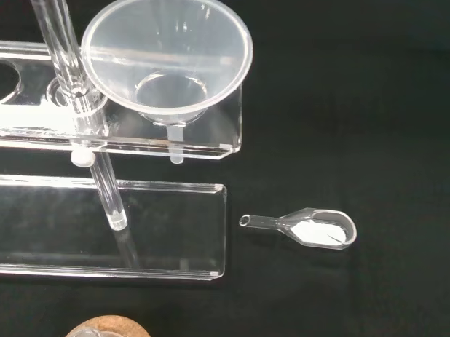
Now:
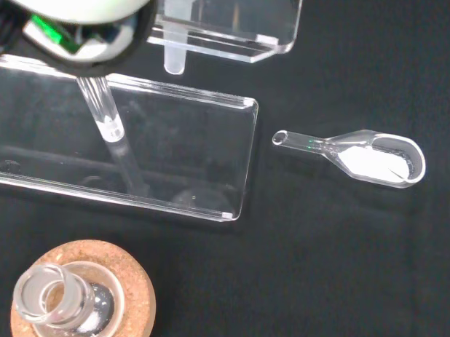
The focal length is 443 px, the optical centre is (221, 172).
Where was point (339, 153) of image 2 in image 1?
[291, 228]
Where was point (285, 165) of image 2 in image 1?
[251, 241]
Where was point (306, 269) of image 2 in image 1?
[277, 322]
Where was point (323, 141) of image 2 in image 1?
[277, 219]
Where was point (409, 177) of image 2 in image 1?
[346, 240]
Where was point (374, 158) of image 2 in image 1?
[317, 228]
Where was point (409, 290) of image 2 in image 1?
[358, 328]
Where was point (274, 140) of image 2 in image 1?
[240, 222]
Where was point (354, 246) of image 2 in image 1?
[312, 299]
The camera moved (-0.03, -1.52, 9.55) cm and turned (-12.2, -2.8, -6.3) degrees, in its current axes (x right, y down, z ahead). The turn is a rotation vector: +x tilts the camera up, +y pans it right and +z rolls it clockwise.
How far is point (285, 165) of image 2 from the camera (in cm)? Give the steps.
Match in image 1: (251, 241)
Lens distortion: small
With the camera's turn undone = (251, 241) rotated by (12.2, 2.8, 6.3) degrees = (270, 150)
Disparity in x = 270 - 285 = -15 px
Pixels from centre = 270 - 221 = 49 px
Depth = (focal length · move right - pixels from centre · move ahead) / disparity = (443 · (-0.03) - 49 · 9.55) / (-15) = (-13.29 - 467.95) / (-15) = -481.24 / (-15) = 32.1 cm
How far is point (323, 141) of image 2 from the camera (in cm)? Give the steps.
Match in image 1: (277, 219)
Lens distortion: small
With the camera's turn undone = (277, 219) rotated by (12.2, 2.8, 6.3) degrees = (299, 132)
Disparity in x = 299 - 323 = -24 px
Pixels from centre = 299 - 221 = 78 px
Depth = (focal length · move right - pixels from centre · move ahead) / disparity = (443 · (-0.03) - 78 · 9.55) / (-24) = (-13.29 - 744.9) / (-24) = -758.19 / (-24) = 31.6 cm
